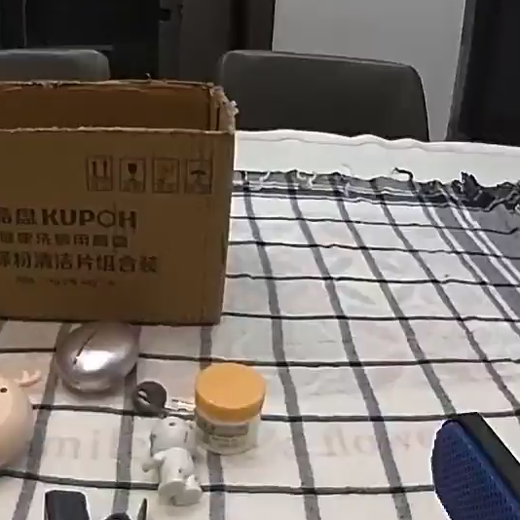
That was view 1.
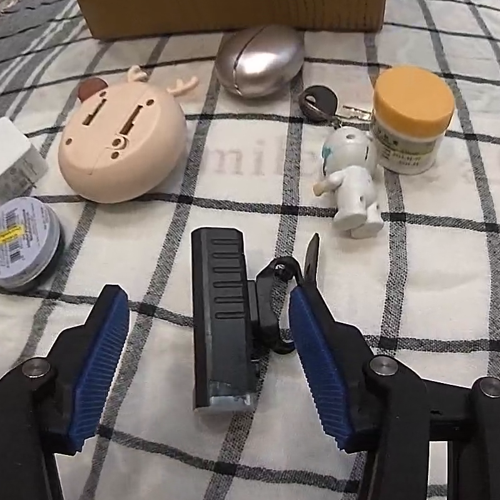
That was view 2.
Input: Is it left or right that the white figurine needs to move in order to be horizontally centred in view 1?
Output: right
